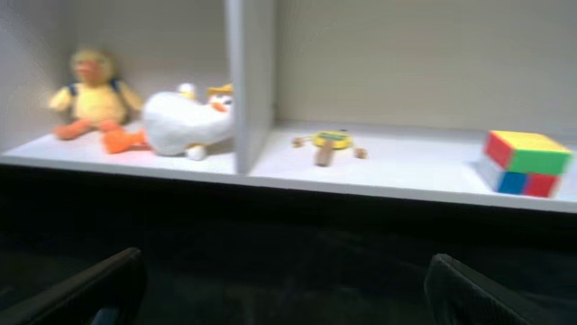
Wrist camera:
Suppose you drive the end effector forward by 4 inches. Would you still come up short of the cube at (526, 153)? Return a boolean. true
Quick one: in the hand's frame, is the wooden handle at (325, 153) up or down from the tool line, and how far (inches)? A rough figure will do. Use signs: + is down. 3
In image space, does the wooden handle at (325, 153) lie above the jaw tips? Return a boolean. true
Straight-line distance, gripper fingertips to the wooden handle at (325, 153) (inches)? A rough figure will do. 11
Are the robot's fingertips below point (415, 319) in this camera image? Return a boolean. false
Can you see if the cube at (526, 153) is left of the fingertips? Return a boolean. false
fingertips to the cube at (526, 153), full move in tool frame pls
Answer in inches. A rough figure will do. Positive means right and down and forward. [9, 2, 7]
